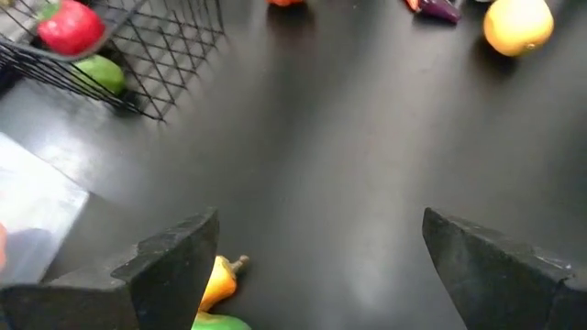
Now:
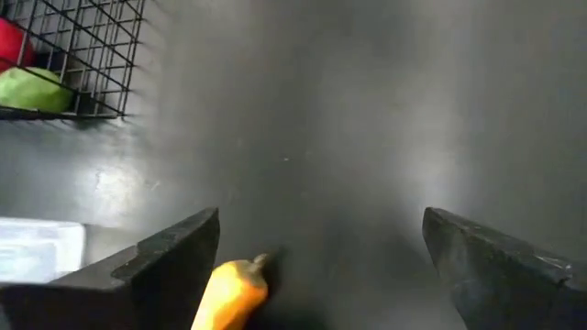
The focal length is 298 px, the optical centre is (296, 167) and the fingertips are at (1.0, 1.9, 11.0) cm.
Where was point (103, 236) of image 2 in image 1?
[101, 206]
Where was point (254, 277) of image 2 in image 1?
[231, 272]
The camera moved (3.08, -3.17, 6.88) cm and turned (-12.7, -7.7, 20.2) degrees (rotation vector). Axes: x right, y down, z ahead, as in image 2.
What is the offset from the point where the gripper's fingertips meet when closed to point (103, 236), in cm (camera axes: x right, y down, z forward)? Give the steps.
Same point in image 1: (101, 206)
Lens distortion: small
Corrected for the turn = (101, 206) rotated by (12.7, 7.7, -20.2) degrees = (169, 193)
Parallax in x = 169 - 103 = 66 px
Pixels from centre = 169 - 296 = -127 px
Depth = (focal length × move right - pixels from centre × move ahead) / parallax = (298 × 3.08 - (-127) × 6.88) / 66 = (917.84 - (-873.76)) / 66 = 1791.6 / 66 = 27.1 cm
Right of the camera ≈ -17.8 cm
Down from the camera ≈ 6.3 cm
Offset = (right, down, depth) - fingertips = (-17.8, 6.3, 27.1) - (1.0, 1.9, 11.0) = (-18.8, 4.4, 16.1) cm
Would closing now pinch that exact spot? no
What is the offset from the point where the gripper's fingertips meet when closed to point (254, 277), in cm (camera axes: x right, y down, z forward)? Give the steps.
Same point in image 1: (231, 272)
Lens distortion: small
Corrected for the turn = (231, 272) rotated by (12.7, 7.7, -20.2) degrees = (300, 210)
Parallax in y = 210 - 277 = -67 px
Pixels from centre = 210 - 167 = 43 px
Depth = (focal length × move down - pixels from centre × move ahead) / parallax = (298 × (-3.17) - 43 × 6.88) / (-67) = (-944.66 - 295.84) / (-67) = -1240.5 / (-67) = 18.5 cm
Right of the camera = (x - centre x) × depth / focal length = (254 - 296) × 18.5 / 298 = -2.6 cm
Down from the camera = (y - centre y) × depth / focal length = (277 - 167) × 18.5 / 298 = 6.8 cm
Offset = (right, down, depth) - fingertips = (-2.6, 6.8, 18.5) - (1.0, 1.9, 11.0) = (-3.6, 4.9, 7.5) cm
Would closing now pinch that exact spot? no
